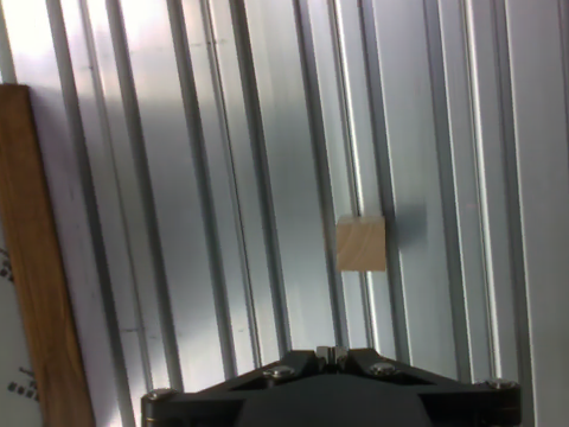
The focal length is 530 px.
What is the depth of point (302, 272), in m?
0.362
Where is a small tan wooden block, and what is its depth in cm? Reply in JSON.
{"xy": [359, 231], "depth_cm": 32.7}
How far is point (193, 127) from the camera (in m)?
0.355
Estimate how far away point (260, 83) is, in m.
0.345
